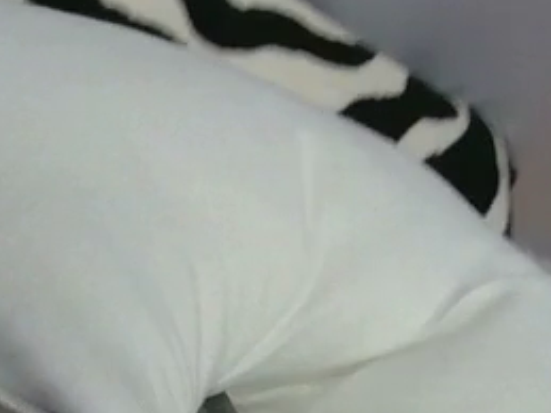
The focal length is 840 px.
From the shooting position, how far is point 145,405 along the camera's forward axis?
0.103 metres

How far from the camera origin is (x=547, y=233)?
925 mm

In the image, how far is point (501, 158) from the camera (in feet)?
2.209

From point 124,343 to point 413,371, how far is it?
60mm

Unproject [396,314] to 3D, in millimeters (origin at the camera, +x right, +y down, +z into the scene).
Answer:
(21, 19, 145)

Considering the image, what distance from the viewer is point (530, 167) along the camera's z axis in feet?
2.721

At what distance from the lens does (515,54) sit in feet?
2.306

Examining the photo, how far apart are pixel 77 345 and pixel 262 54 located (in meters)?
0.431

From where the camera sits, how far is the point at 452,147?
1.993ft

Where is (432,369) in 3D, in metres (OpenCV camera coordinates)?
(0.027, 0.029, 0.147)

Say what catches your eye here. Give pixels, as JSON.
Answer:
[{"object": "white pillow", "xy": [39, 192]}]

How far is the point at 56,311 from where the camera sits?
10.7 centimetres

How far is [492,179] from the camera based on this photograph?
2.095 feet
